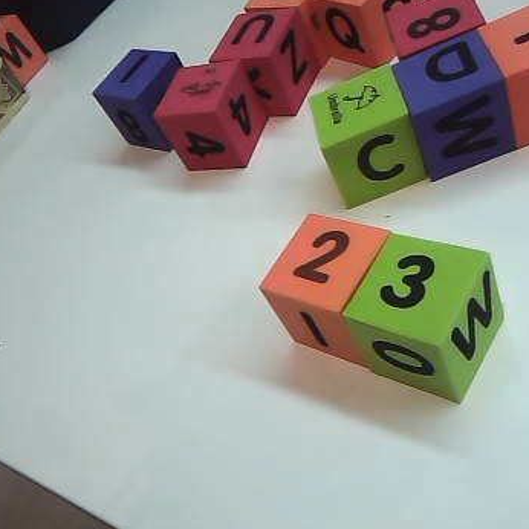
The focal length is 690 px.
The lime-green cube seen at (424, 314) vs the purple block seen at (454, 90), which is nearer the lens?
The lime-green cube is nearer.

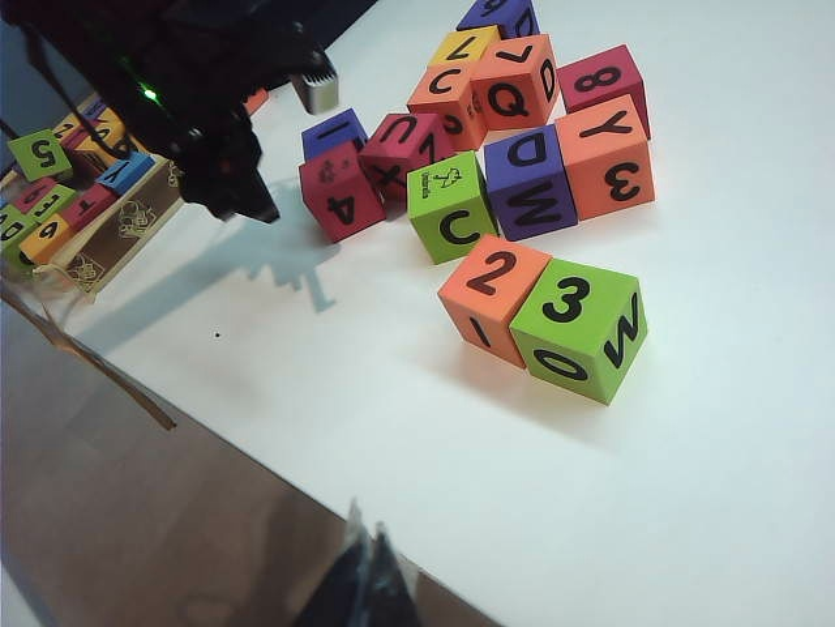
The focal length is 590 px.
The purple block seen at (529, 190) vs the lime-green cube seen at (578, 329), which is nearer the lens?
The lime-green cube is nearer.

